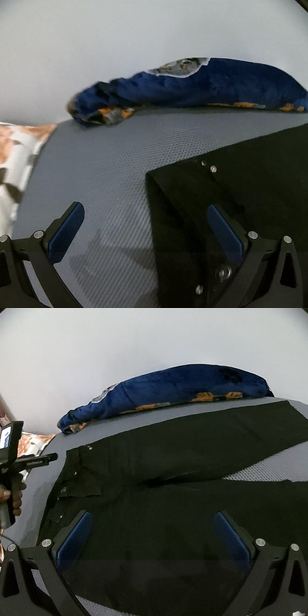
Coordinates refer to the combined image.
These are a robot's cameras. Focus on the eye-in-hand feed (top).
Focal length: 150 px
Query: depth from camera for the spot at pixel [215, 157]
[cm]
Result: about 20.3 centimeters
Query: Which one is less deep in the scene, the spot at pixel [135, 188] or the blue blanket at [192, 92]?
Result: the spot at pixel [135, 188]
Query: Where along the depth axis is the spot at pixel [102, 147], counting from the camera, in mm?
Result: about 277 millimeters
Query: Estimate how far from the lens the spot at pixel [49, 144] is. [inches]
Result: about 12.4 inches
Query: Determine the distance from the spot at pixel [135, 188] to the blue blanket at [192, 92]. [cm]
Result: about 20.9 centimeters
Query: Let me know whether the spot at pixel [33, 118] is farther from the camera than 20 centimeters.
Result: yep
